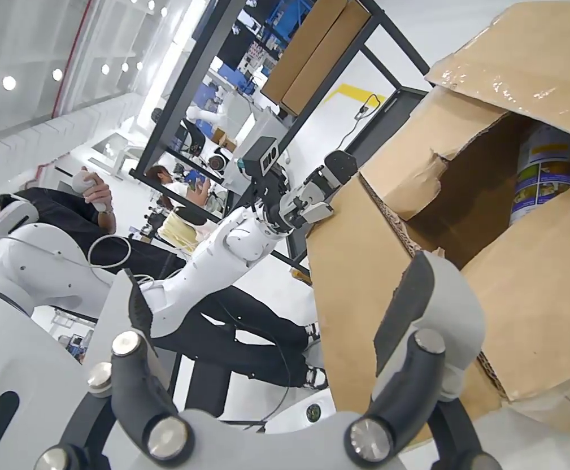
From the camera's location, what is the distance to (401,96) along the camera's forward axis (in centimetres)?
106.8

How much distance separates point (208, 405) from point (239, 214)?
0.833 metres

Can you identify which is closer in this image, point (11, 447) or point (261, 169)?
point (11, 447)

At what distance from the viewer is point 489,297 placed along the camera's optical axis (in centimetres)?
17.4

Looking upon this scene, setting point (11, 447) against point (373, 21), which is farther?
point (373, 21)

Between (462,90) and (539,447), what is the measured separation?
32.7cm

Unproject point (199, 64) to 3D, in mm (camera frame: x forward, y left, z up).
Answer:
(734, 239, 460)

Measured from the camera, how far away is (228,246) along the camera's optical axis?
530 mm

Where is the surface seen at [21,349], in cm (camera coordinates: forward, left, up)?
(25.2, 26.5, -11.6)

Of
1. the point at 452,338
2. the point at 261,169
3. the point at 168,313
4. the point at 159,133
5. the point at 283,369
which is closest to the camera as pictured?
the point at 452,338

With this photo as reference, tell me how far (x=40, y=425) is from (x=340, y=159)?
1.553 ft

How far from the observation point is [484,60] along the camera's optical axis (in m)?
0.250

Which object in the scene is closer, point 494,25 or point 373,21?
point 494,25

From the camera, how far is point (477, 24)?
4.763 ft

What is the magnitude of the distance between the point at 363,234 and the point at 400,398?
23.5 centimetres

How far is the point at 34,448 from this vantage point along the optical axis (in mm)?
224

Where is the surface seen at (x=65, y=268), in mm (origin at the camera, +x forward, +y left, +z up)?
(408, 344, -55)

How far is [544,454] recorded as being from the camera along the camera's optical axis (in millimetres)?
210

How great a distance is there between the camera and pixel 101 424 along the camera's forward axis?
6.9 centimetres

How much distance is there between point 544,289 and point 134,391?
20.9cm

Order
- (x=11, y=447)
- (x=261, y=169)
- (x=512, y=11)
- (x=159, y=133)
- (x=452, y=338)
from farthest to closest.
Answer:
(x=159, y=133)
(x=261, y=169)
(x=512, y=11)
(x=11, y=447)
(x=452, y=338)

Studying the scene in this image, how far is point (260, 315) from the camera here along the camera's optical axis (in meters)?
1.030

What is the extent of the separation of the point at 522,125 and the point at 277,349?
99.6 centimetres
